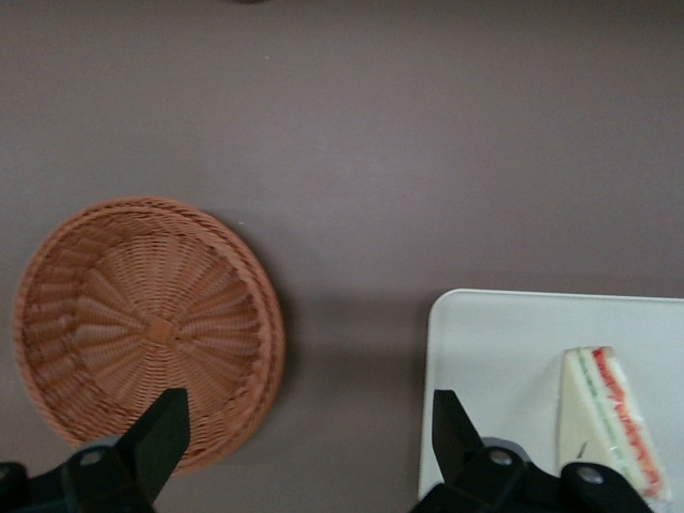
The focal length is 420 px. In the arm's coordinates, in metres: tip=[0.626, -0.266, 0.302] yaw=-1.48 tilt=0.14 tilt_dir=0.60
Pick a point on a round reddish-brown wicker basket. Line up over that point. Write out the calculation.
Round reddish-brown wicker basket: at (143, 298)
Where the gripper would land: (352, 298)
Error right in the picture ≈ -0.233 m
Error up in the picture ≈ 0.003 m
Picture right, in the arm's axes = (cos(yaw), sin(yaw)) = (cos(-1.48), sin(-1.48)) = (0.091, -0.996)
Picture up, in the arm's axes = (-sin(yaw), cos(yaw)) = (0.996, 0.091)
Move = error right × picture right + error up × picture up = -0.233 × (0.091, -0.996) + 0.003 × (0.996, 0.091) = (-0.018, 0.232) m
Goal = tip + move = (0.626, -0.266) + (-0.018, 0.232) = (0.608, -0.034) m
Length of the move = √((-0.018)² + 0.232²) = 0.233 m
Already lined up (within 0.02 m)? 0.233 ≥ 0.02, so no
